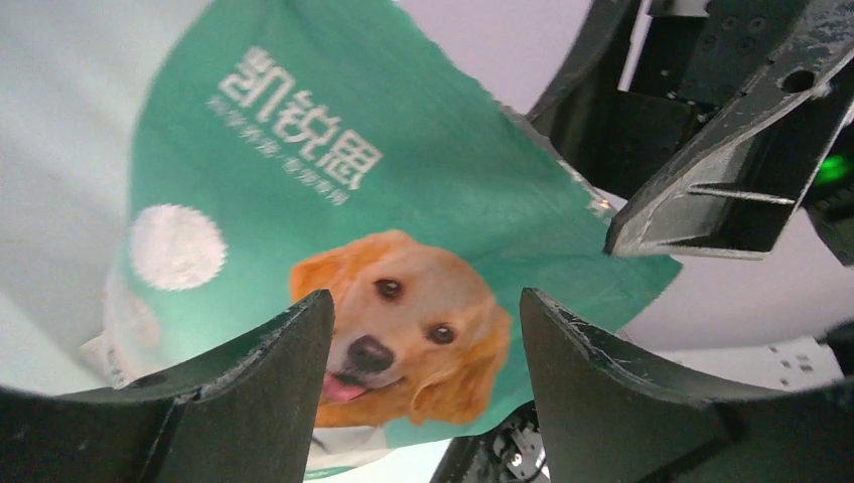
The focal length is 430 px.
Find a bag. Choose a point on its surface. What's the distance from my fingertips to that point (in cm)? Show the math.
Where the fingertips would meet: at (425, 297), depth: about 14.9 cm
Bag: at (339, 173), depth: about 17.7 cm
Forward = object depth - fingertip depth = 17.7 - 14.9 = 2.8 cm
Right of the fingertips: about -3.5 cm
Down from the fingertips: about -4.7 cm
Total distance = sqrt(forward^2 + right^2 + down^2) = sqrt(2.8^2 + (-3.5)^2 + (-4.7)^2) = 6.5 cm
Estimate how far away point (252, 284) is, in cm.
20.1
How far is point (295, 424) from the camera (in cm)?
10.8
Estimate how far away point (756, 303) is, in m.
0.690
